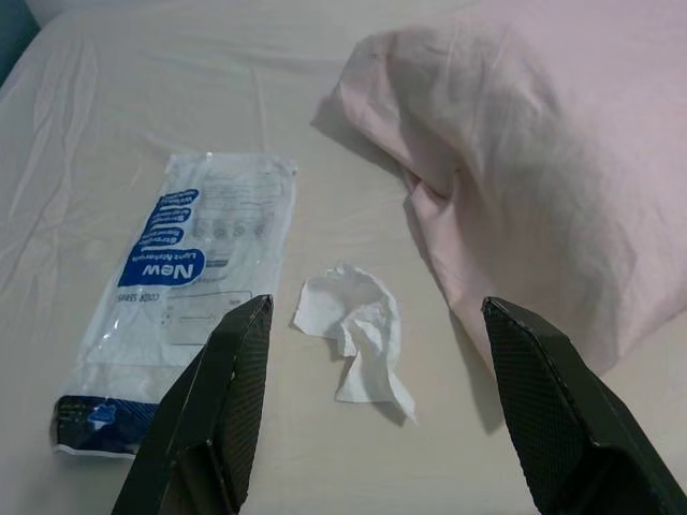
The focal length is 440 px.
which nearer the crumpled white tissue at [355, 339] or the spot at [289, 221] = the crumpled white tissue at [355, 339]
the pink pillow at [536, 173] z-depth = 13.1 inches
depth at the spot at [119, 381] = 14.6 inches
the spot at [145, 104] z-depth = 23.9 inches
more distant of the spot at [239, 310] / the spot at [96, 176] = the spot at [96, 176]
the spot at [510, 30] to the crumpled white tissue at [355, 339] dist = 11.9 inches
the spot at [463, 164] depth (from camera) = 15.8 inches
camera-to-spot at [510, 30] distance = 15.3 inches
